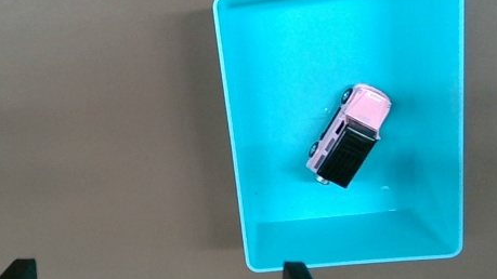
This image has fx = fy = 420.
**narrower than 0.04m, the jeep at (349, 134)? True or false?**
false

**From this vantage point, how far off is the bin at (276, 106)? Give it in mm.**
Roughly 546mm.

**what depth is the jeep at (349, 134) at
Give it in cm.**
It's roughly 49cm from the lens.

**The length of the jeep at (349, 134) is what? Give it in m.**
0.13m.

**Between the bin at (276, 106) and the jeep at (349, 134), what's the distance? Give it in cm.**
It comes to 10cm.

